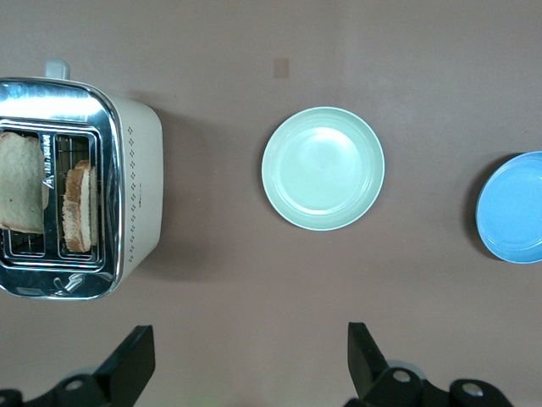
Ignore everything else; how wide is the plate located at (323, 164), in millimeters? 199 millimeters or so.
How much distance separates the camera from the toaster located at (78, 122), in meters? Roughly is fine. The camera is 0.34 meters from the toaster located at (78, 122).
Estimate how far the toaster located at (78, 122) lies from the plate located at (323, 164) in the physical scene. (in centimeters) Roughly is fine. Somewhere around 35 centimeters.
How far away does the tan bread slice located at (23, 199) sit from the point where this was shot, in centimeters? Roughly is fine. Roughly 35 centimeters.
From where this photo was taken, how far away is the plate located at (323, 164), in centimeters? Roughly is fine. Estimated at 54 centimeters.
